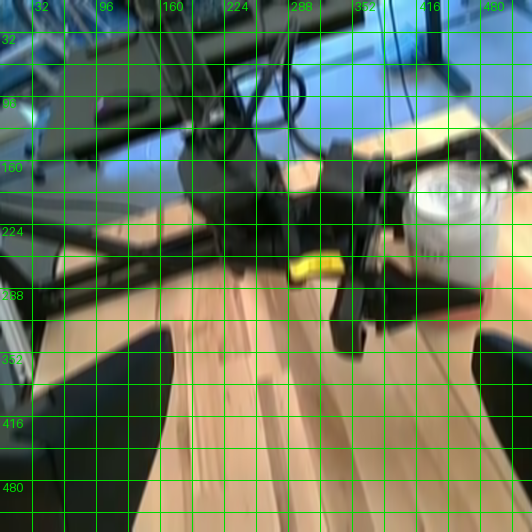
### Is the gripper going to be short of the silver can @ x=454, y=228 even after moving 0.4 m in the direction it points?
no

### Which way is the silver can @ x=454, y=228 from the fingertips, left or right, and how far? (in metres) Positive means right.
0.096

